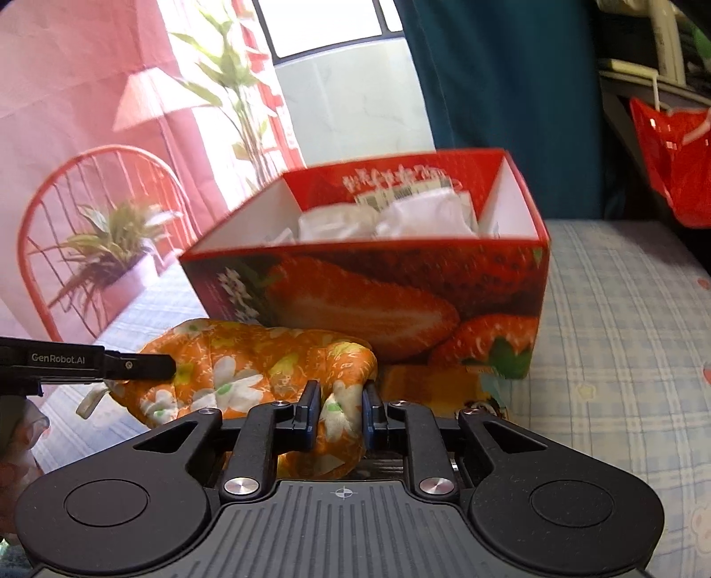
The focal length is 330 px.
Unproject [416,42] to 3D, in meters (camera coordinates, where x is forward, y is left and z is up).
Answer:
(0.348, -0.110, 0.384)

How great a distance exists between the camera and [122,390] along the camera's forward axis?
0.180m

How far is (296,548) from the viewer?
42 millimetres

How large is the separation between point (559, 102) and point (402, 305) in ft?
1.288

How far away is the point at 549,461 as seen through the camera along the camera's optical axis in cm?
5.7

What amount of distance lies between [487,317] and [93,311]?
617 mm

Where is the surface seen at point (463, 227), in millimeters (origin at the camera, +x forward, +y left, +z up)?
(282, -113, 77)

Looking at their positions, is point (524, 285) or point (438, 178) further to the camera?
point (438, 178)

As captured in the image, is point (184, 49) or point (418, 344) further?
point (184, 49)

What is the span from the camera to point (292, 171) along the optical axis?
1.406ft

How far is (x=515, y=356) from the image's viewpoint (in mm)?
226

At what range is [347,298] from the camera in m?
0.244

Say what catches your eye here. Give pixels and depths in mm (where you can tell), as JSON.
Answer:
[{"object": "strawberry box", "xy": [377, 284], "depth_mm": 226}, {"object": "orange floral cloth", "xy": [248, 369]}]

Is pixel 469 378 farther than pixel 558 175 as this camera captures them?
No

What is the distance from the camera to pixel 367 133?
1.816 m

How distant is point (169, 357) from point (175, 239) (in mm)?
555

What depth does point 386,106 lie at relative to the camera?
1.696m

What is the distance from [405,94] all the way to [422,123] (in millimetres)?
212
